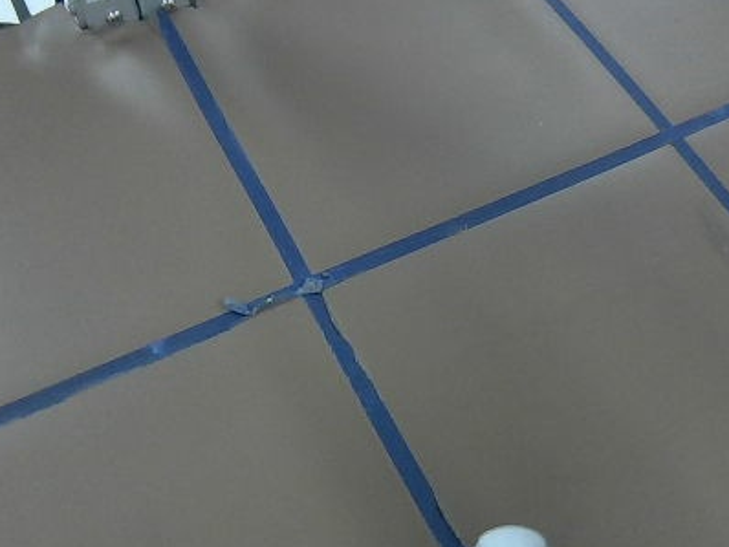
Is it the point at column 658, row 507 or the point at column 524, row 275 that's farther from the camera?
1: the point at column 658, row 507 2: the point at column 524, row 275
2
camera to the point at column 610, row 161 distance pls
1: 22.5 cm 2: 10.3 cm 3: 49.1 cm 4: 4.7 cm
3
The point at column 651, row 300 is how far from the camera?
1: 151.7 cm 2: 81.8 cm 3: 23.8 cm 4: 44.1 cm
4
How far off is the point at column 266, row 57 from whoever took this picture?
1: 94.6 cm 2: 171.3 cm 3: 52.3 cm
3
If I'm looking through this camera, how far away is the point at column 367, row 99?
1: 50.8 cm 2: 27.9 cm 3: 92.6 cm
1
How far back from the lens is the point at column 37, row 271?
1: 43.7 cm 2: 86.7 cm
1
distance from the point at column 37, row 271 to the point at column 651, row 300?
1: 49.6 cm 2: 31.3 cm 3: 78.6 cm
2
